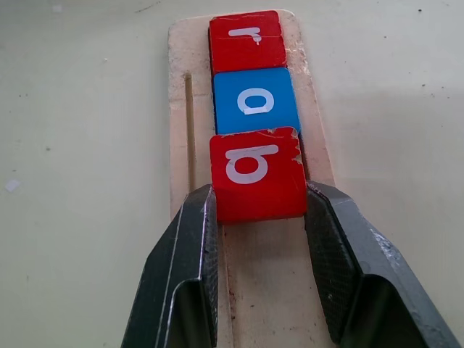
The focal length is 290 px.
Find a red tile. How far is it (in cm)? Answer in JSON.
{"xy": [257, 167], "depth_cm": 9.4}
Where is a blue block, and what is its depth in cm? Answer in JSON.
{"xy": [254, 99], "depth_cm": 11.0}
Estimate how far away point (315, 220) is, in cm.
8.2
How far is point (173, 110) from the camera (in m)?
0.118
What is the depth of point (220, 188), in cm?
9.2
